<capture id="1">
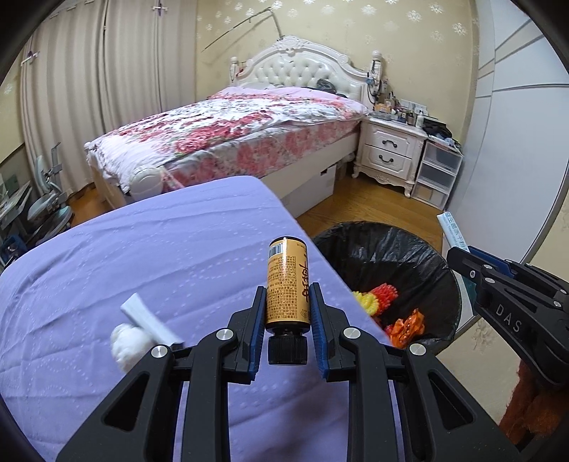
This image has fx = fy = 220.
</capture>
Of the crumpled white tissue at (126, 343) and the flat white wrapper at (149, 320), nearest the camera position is the crumpled white tissue.
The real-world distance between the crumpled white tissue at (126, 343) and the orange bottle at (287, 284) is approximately 5in.
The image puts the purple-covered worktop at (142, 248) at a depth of 9in.
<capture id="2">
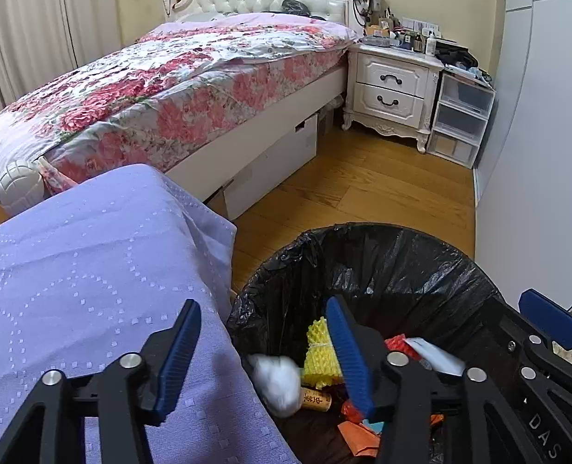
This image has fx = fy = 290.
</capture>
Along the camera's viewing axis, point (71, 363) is 4in out.
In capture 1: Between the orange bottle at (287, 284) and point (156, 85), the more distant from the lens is point (156, 85).
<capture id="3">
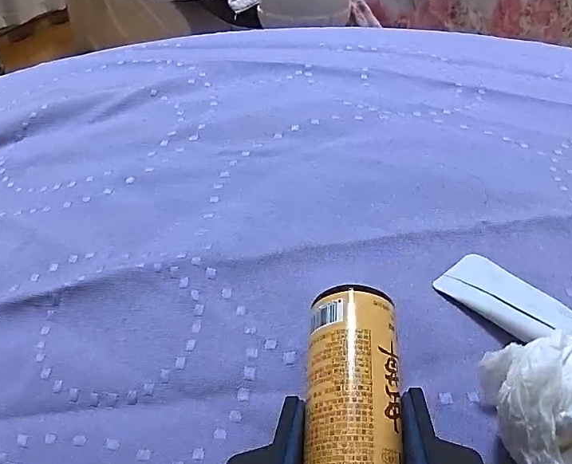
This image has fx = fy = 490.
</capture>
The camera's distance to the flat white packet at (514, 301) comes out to 5in.
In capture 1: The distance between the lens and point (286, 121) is 34in.
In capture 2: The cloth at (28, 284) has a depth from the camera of 6in.
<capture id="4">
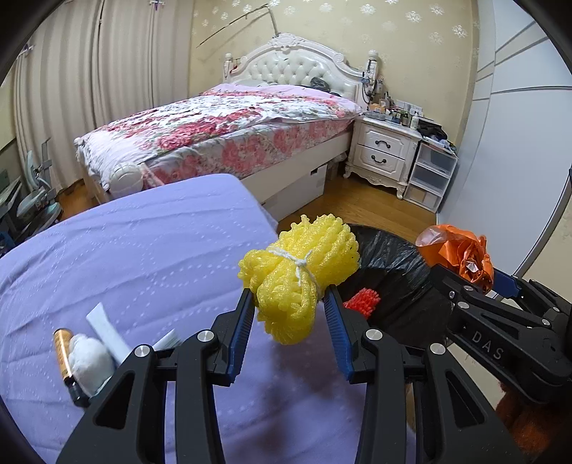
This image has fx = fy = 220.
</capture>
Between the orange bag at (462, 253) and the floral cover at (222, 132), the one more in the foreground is the orange bag.
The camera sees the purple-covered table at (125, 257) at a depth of 8in.
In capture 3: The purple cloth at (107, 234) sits 7in from the camera.
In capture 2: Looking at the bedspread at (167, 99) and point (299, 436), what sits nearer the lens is point (299, 436).
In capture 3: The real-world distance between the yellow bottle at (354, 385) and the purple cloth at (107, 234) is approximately 5in.
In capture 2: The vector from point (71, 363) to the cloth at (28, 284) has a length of 4in.
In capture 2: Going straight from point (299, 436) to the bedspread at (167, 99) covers 26in.
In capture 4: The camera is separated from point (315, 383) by 5in.
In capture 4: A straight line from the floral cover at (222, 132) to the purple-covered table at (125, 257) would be 23in long.
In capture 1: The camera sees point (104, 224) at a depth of 11in.
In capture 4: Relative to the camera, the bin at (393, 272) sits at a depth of 14in.
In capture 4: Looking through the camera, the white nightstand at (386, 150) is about 58in away.
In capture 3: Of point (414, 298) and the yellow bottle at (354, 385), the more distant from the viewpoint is point (414, 298).
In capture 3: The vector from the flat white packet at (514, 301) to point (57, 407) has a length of 6in.
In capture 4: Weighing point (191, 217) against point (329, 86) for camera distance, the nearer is point (191, 217).
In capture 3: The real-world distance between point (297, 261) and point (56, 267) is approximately 4in.
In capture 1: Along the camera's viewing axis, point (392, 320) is 14in out.
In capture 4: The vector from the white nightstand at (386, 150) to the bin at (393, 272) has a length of 57in.
